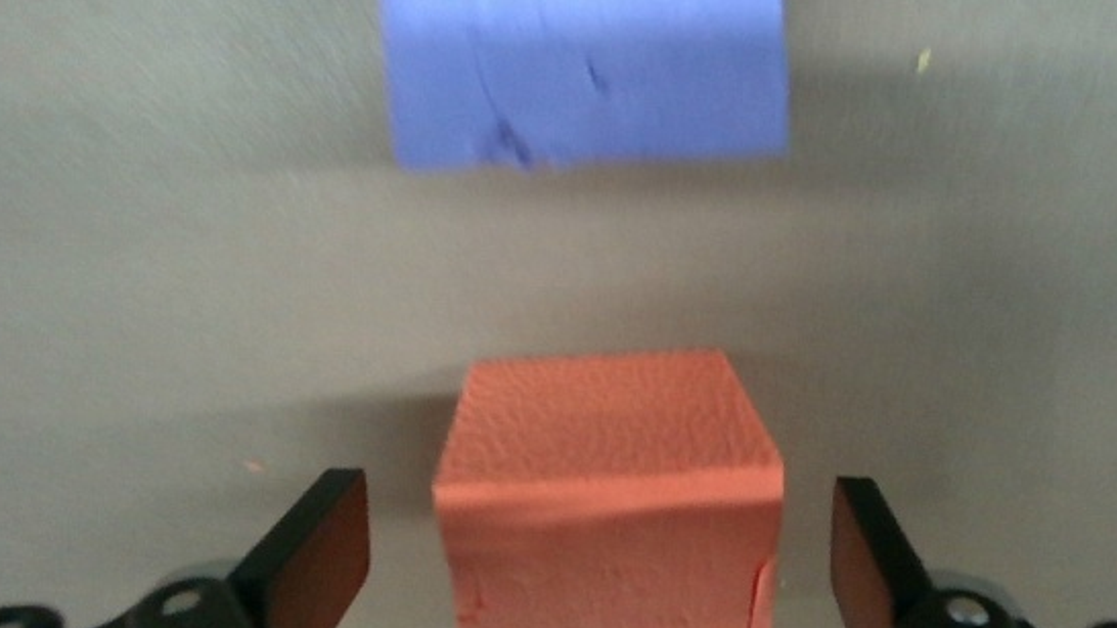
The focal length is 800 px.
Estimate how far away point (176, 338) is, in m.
0.18
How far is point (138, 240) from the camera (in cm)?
17.4
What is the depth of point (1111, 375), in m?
0.21
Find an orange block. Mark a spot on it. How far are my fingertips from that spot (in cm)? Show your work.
Where the fingertips would meet: pixel (601, 521), depth: about 16.4 cm
Orange block: pixel (610, 487), depth: about 13.5 cm
Ahead = object depth - fingertip depth = 13.5 - 16.4 = -2.9 cm
Right of the fingertips: about 0.3 cm
Down from the fingertips: about -1.7 cm
Straight-line distance = sqrt(ahead^2 + right^2 + down^2) = sqrt((-2.9)^2 + 0.3^2 + (-1.7)^2) = 3.4 cm
